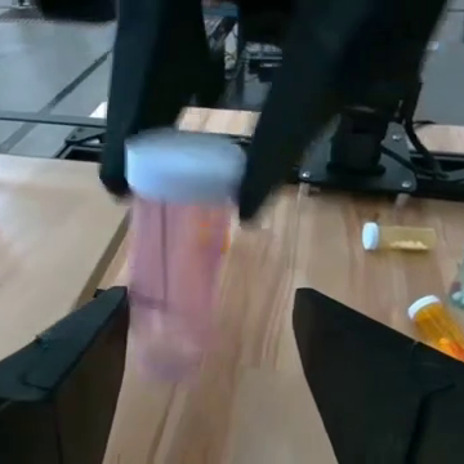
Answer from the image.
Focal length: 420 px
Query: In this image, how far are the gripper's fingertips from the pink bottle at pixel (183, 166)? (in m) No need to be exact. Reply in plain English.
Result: Straight-line range from the fingertips to the pink bottle at pixel (183, 166): 0.04 m.
